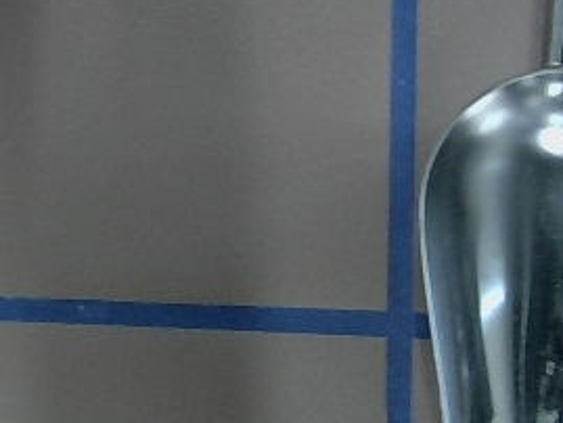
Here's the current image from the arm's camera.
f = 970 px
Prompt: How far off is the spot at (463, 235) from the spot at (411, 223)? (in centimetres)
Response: 3.8 cm.

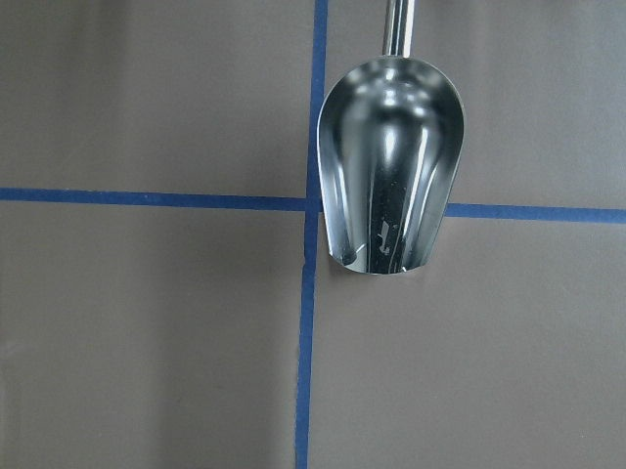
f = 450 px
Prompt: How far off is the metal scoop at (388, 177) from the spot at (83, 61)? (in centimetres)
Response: 25.4 cm.

